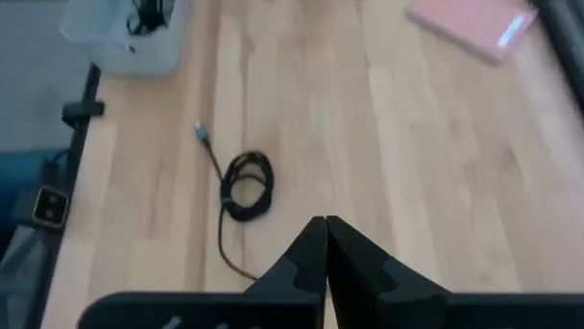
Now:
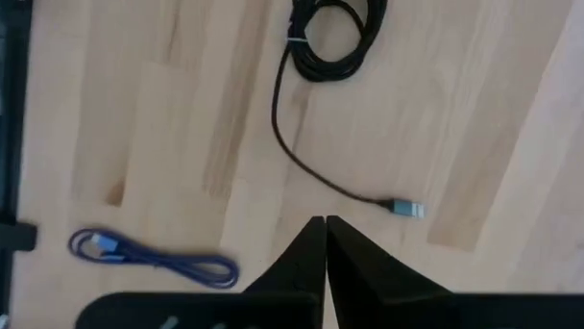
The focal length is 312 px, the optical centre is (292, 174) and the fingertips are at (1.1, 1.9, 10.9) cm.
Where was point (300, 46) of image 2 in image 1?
[230, 203]
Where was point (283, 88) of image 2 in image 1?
[225, 232]
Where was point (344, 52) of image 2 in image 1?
[257, 198]
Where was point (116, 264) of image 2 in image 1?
out of view
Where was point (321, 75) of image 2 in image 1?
[248, 214]
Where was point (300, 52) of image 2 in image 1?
[231, 206]
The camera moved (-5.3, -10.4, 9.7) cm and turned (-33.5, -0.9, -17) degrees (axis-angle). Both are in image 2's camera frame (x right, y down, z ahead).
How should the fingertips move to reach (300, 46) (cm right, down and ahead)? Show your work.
Match in image 1: (230, 203)
Lens distortion: small
Corrected for the turn = (230, 203) rotated by (33.5, 0.9, 17) degrees = (250, -13)
Disparity in y = -13 − 46 = -59 px
Pixels from centre = -13 − 174 = -187 px
Depth = (focal length × move down − pixels from centre × move ahead) / disparity = (312 × (-10.4) − (-187) × 9.7) / (-59) = (-3244.8 − (-1813.9)) / (-59) = -1430.9 / (-59) = 24.3 cm
Right of the camera = (x − centre x) × depth / focal length = (300 − 292) × 24.3 / 312 = 0.6 cm
Down from the camera = (y − centre y) × depth / focal length = (46 − 174) × 24.3 / 312 = -10.0 cm
Offset = (right, down, depth) − fingertips = (0.6, -10.0, 24.3) − (1.1, 1.9, 10.9) = (-0.5, -11.9, 13.4) cm
Would the fingertips close on that exact spot? no
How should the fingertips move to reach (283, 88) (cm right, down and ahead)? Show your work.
Match in image 1: (225, 232)
Lens distortion: small
Corrected for the turn = (225, 232) rotated by (33.5, 0.9, 17) degrees = (239, 20)
Disparity in y = 20 − 88 = -68 px
Pixels from centre = 20 − 174 = -154 px
Depth = (focal length × move down − pixels from centre × move ahead) / disparity = (312 × (-10.4) − (-154) × 9.7) / (-68) = (-3244.8 − (-1493.8)) / (-68) = -1751 / (-68) = 25.8 cm
Right of the camera = (x − centre x) × depth / focal length = (283 − 292) × 25.8 / 312 = -0.7 cm
Down from the camera = (y − centre y) × depth / focal length = (88 − 174) × 25.8 / 312 = -7.1 cm
Offset = (right, down, depth) − fingertips = (-0.7, -7.1, 25.8) − (1.1, 1.9, 10.9) = (-1.8, -9.0, 14.9) cm
Would the fingertips close on that exact spot? no
